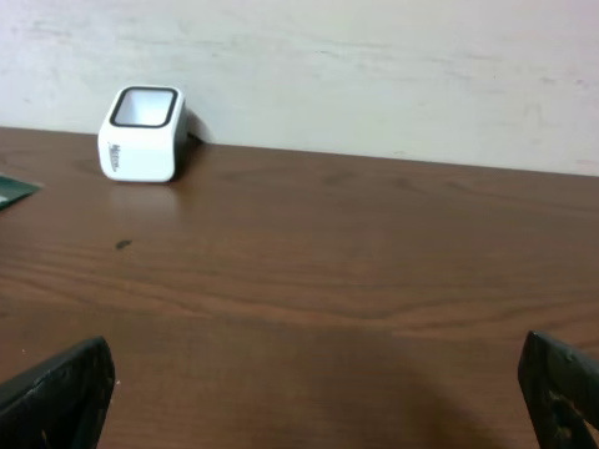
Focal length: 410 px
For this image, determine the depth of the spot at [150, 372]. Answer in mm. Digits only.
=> 274
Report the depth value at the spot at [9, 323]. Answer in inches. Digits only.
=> 11.9
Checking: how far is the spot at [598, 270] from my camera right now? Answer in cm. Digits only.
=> 39.2
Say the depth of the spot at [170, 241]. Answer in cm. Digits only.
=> 39.9
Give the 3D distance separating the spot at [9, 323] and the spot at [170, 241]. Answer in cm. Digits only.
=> 14.3
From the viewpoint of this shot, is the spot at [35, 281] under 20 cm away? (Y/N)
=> N
